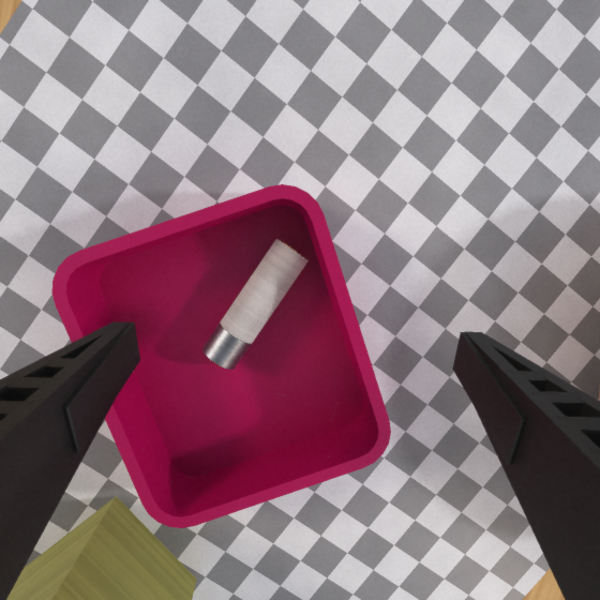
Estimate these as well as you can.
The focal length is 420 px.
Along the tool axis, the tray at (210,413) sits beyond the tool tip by 1.5 in.
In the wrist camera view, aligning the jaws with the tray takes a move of 1.4 in to the left and 2.1 in down.
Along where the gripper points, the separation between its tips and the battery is 1.5 in.
